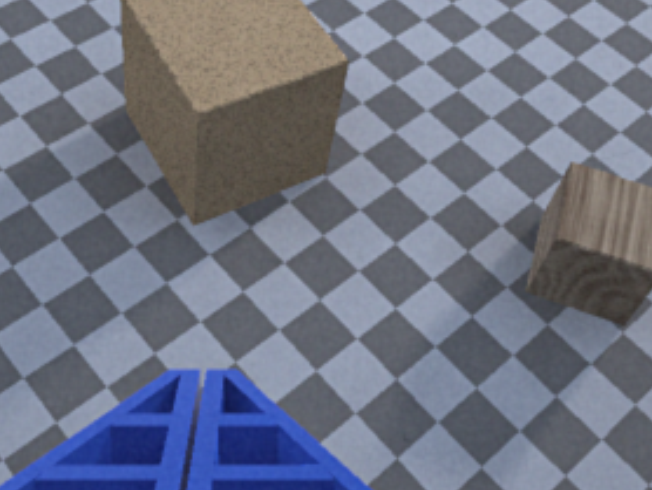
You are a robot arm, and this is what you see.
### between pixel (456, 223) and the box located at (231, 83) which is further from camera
pixel (456, 223)

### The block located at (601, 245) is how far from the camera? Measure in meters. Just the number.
0.406

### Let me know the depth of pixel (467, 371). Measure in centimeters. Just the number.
41.7

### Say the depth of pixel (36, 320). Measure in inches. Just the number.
15.8

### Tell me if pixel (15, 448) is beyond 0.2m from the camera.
yes

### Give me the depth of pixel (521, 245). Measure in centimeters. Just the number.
45.7

